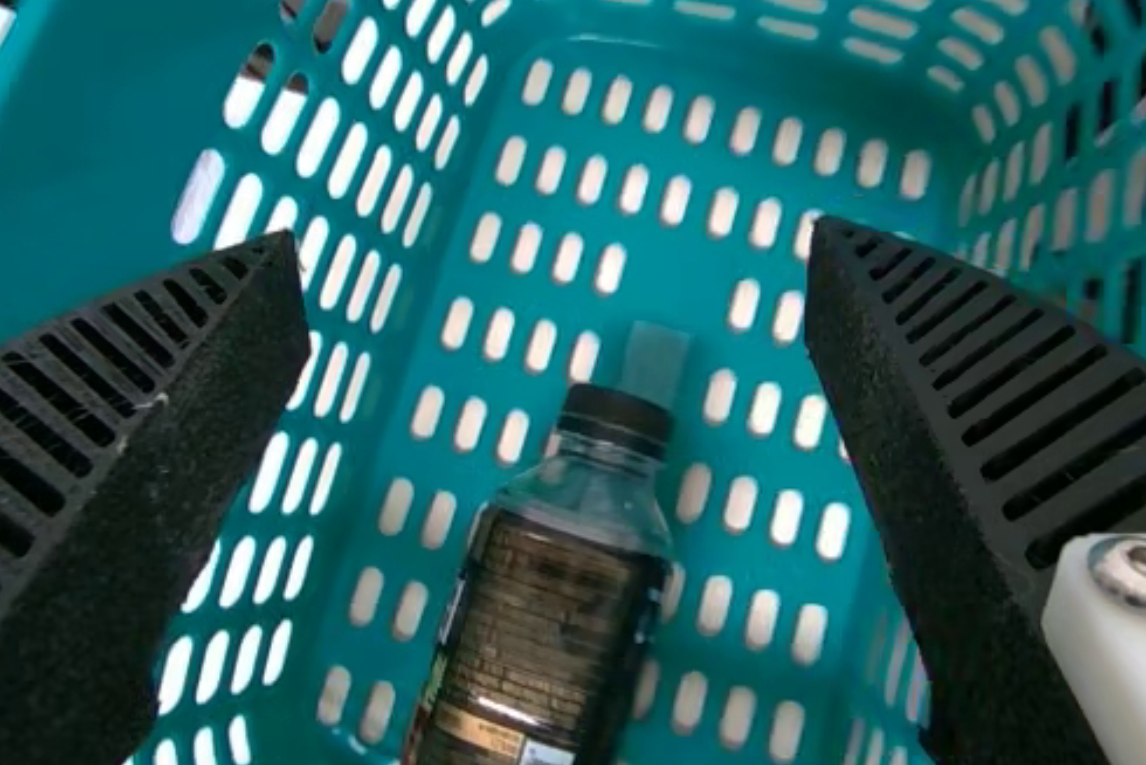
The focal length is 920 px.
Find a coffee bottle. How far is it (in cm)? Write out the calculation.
Pixel: (541, 632)
Edge pixels: (454, 592), (647, 649)
Size in the image = √((647 - 454)² + (649 - 592)²) = 201 px
Physical size ≈ 6.4 cm
Distance = focal length × physical size / size in the image = 920 × 6.4 / 201 = 29.3 cm
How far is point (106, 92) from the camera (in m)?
0.201
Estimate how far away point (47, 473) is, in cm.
8.3
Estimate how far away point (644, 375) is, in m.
0.363
